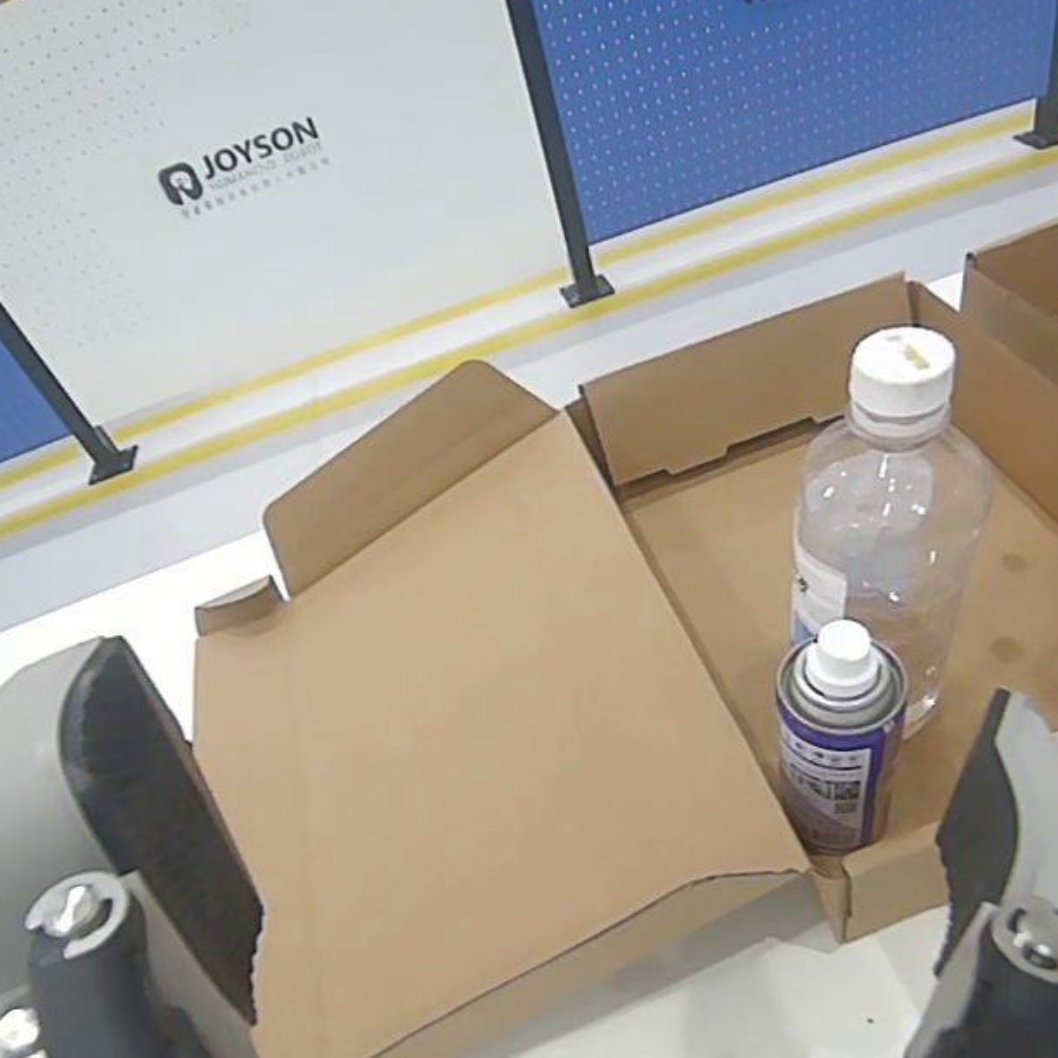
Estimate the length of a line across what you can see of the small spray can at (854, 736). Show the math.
Actual size ≈ 4.0 cm
Edge pixels: (780, 736), (899, 736)
Size in the image = 899 - 780 = 119 px
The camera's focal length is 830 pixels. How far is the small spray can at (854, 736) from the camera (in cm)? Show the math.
Depth = focal length * actual size / size in the image = 830 * 4.0 / 119 = 27.9 cm
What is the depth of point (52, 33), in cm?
172.3
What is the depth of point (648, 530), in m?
0.488
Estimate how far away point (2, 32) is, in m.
1.695
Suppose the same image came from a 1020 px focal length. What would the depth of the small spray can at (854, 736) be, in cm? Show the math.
Depth = focal length * actual size / size in the image = 1020 * 4.0 / 119 = 34.3 cm
